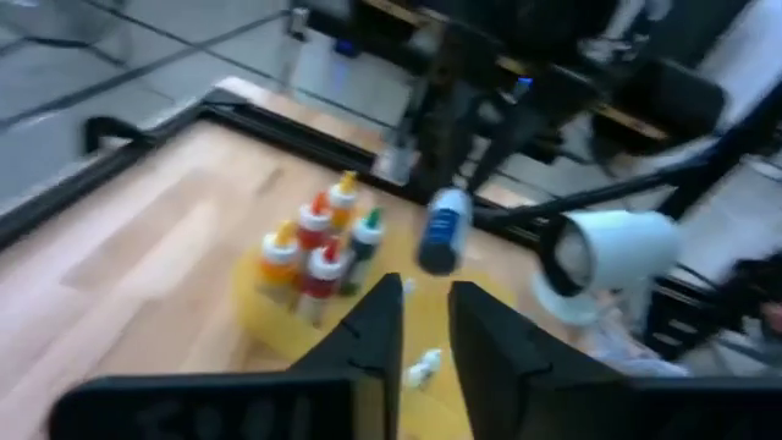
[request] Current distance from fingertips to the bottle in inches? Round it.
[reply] about 2 inches
